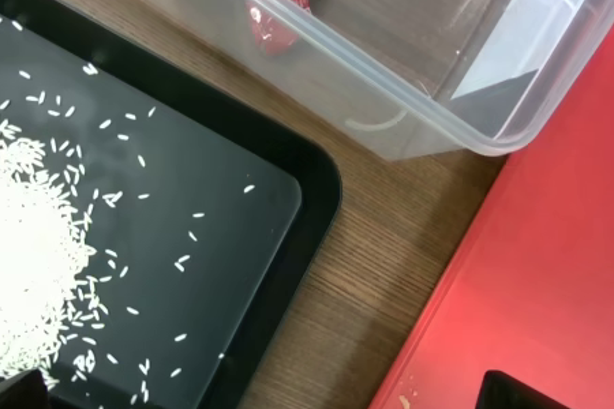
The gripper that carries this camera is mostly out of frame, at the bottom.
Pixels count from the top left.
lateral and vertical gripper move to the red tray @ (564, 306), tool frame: right by 18.9 centimeters; down by 9.0 centimeters
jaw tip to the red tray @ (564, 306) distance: 26.4 centimeters
